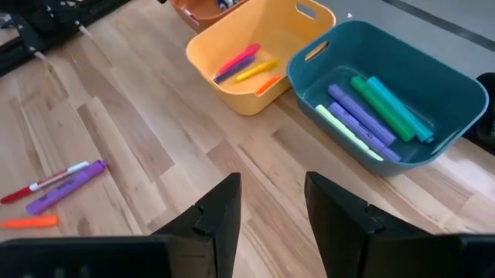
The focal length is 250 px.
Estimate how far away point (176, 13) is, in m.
0.554
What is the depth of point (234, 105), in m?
0.369
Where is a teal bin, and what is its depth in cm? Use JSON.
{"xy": [433, 77], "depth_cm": 31.3}
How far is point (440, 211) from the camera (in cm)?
29.7
